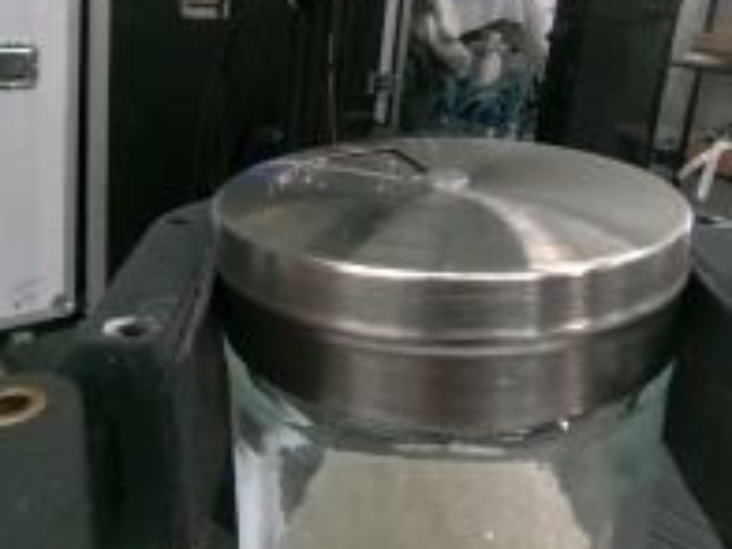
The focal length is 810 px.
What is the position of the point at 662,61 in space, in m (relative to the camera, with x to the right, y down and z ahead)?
(0.866, -0.623, 2.330)

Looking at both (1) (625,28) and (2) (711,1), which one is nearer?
(1) (625,28)

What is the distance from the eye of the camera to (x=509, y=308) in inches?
2.79

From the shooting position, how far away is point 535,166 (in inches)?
3.92

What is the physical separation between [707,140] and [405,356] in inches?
127.12

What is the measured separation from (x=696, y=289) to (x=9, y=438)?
0.067 m

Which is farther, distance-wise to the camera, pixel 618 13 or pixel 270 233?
pixel 618 13

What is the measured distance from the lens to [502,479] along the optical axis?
7.7cm

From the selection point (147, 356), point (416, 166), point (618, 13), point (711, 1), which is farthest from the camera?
point (711, 1)

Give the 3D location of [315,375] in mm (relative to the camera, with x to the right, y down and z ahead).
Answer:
(-5, 9, 77)

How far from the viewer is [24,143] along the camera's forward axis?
1830 mm

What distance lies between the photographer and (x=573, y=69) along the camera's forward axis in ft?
7.624

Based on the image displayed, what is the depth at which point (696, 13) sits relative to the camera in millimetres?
3018

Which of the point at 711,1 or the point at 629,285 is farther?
the point at 711,1

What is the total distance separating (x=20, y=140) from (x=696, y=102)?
8.047ft

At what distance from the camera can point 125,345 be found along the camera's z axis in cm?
7.0

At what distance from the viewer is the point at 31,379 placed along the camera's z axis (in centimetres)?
7.0

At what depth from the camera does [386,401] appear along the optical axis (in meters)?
0.075

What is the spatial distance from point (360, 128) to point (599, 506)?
2.207m

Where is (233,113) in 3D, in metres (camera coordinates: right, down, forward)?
(-0.356, -0.433, 2.153)

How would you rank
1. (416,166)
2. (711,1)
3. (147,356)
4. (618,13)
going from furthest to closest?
(711,1) > (618,13) > (416,166) > (147,356)

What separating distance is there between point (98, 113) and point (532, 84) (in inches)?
52.90
